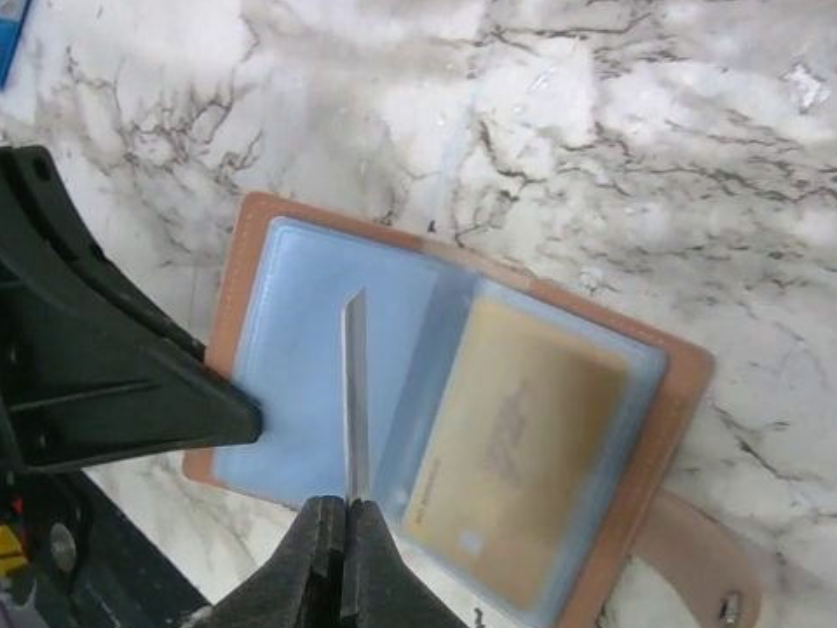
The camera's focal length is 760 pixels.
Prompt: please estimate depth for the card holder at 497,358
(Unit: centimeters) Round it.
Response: The depth of the card holder at 497,358 is 23 cm.

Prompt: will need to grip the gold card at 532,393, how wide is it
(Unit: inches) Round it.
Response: To grasp the gold card at 532,393, the gripper must open about 2 in.

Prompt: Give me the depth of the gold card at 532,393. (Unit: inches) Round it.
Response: The gold card at 532,393 is at a depth of 9 in.

